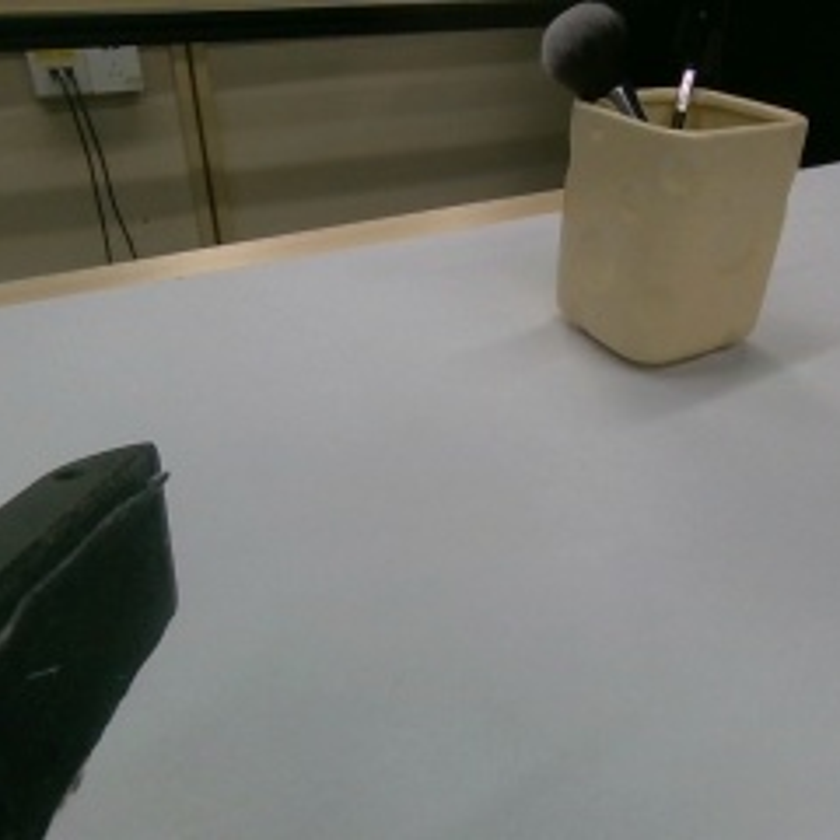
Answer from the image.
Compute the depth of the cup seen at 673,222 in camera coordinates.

Its depth is about 31.3 cm.

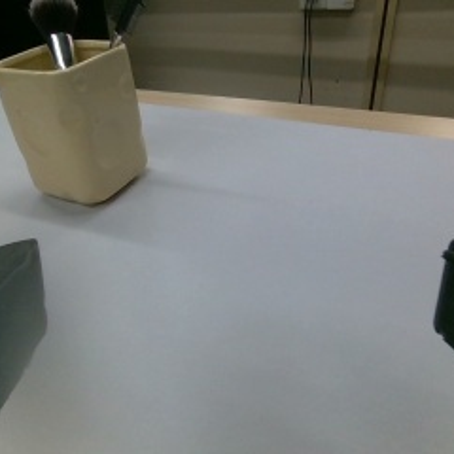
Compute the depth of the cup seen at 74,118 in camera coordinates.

Its depth is about 28.3 cm.

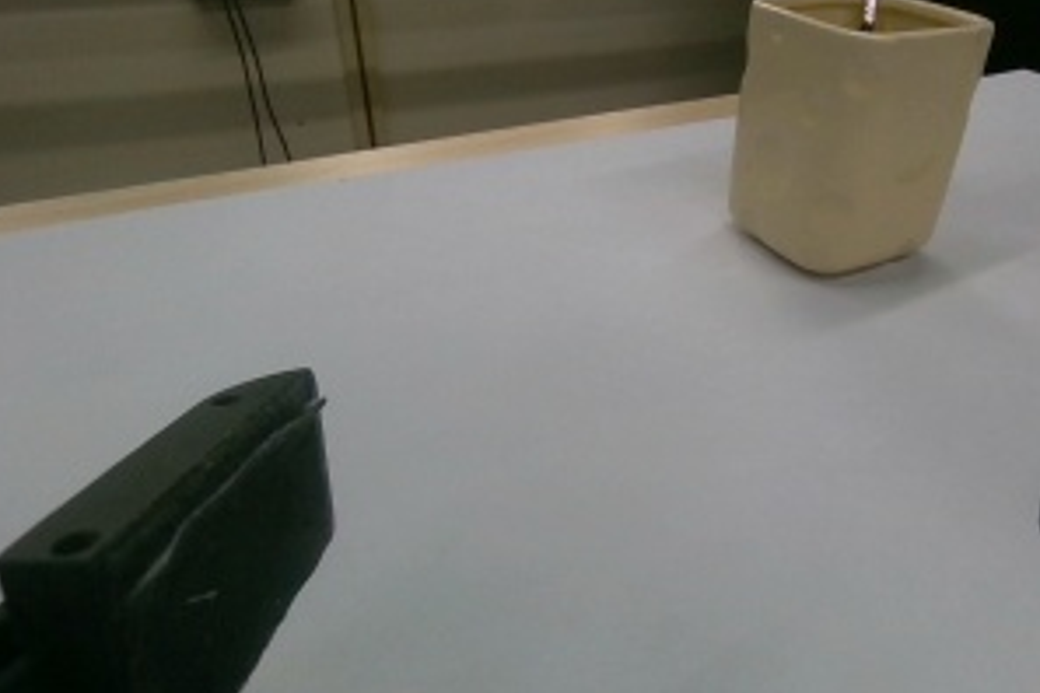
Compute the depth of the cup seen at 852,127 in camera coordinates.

Its depth is about 30.4 cm.

